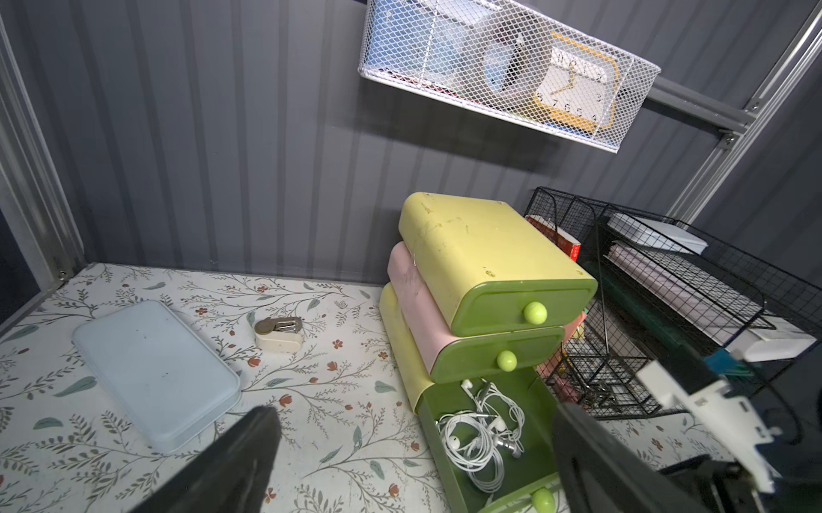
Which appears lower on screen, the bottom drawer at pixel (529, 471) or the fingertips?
The bottom drawer at pixel (529, 471).
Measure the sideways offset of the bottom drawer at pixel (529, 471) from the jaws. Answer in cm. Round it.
Right: 15cm.
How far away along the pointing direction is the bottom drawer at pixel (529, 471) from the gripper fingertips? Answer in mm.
148mm.
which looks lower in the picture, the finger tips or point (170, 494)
Point (170, 494).
